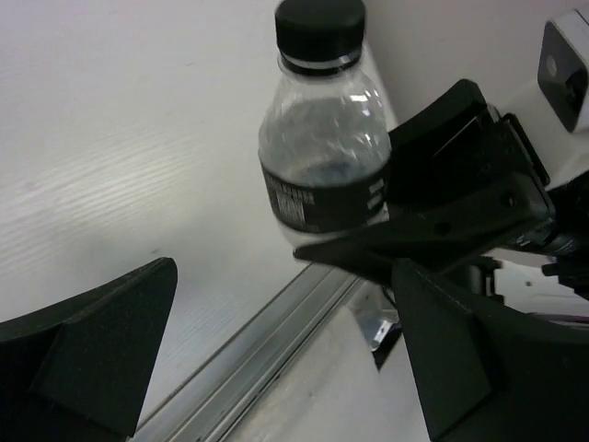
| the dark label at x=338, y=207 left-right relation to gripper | right |
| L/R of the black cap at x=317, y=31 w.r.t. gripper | right |
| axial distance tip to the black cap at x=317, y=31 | 7 centimetres |
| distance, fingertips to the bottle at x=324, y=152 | 5 centimetres |
